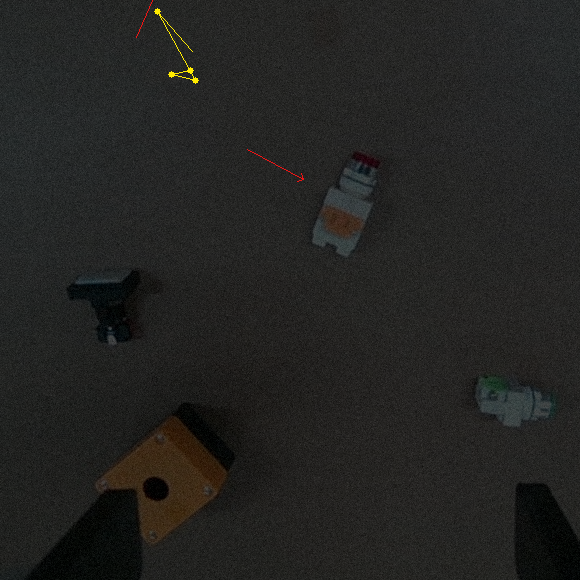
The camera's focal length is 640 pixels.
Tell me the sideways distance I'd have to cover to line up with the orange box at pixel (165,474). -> left: 16 centimeters
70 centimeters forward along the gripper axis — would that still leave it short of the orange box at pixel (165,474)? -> no
